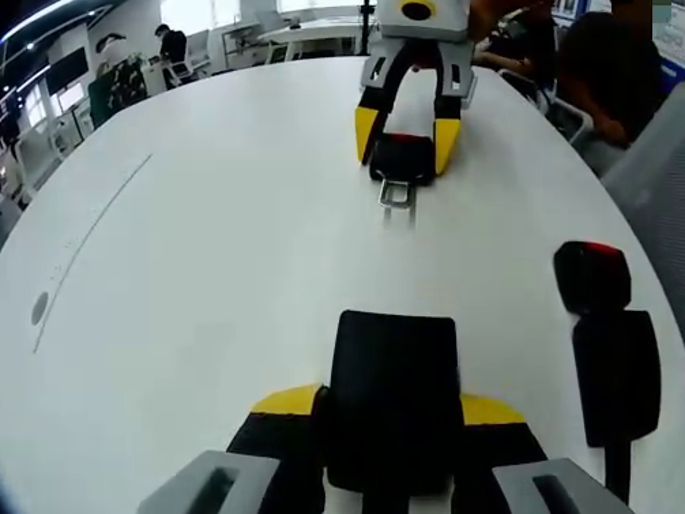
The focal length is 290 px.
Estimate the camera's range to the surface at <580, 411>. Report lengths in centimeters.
Approximately 9.7 centimeters
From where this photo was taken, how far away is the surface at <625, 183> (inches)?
Approximately 7.4 inches
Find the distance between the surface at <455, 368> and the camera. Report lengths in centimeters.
Approximately 9.8 centimeters
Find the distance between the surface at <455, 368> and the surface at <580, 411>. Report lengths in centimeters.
Approximately 9.1 centimeters
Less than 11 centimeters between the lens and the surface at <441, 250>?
No
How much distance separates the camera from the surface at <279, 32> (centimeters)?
Approximately 145.1 centimeters
